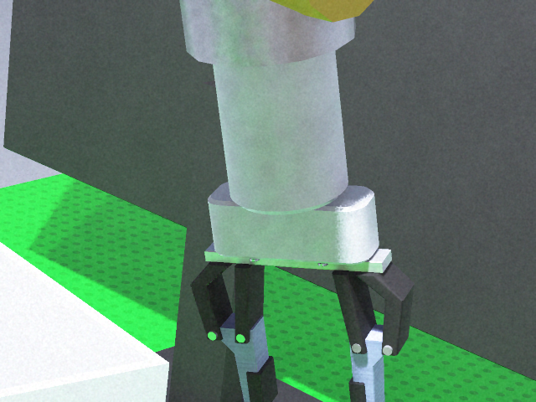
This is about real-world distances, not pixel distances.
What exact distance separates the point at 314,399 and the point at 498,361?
272mm

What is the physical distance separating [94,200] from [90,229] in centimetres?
9.4

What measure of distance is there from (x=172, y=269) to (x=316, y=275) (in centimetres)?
42.8

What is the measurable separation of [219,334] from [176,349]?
504mm

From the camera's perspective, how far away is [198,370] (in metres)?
1.255

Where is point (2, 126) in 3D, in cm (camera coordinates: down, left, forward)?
(-19.0, 68.2, 409.3)

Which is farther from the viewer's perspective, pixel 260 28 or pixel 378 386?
pixel 378 386

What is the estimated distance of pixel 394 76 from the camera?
1.110m

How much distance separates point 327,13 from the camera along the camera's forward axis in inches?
25.74

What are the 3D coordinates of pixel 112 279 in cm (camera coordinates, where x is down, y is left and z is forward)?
(7.6, 15.1, 155.4)

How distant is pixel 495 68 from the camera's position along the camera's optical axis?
1052 millimetres

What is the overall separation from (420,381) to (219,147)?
0.337 meters

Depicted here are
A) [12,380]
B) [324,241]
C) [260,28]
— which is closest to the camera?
[260,28]

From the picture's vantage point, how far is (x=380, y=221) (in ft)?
3.739

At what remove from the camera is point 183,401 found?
1.273m

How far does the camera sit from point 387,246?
3.737 feet

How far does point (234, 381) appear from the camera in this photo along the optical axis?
1.250m

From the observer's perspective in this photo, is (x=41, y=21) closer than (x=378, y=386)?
No

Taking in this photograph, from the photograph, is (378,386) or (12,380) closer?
(378,386)

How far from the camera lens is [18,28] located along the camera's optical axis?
4.519 ft

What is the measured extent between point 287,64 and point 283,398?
0.679m

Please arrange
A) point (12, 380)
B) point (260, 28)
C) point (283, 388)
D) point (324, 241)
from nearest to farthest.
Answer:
point (260, 28)
point (324, 241)
point (12, 380)
point (283, 388)

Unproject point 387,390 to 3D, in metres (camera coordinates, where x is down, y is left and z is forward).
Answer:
(0.165, -0.104, 1.385)
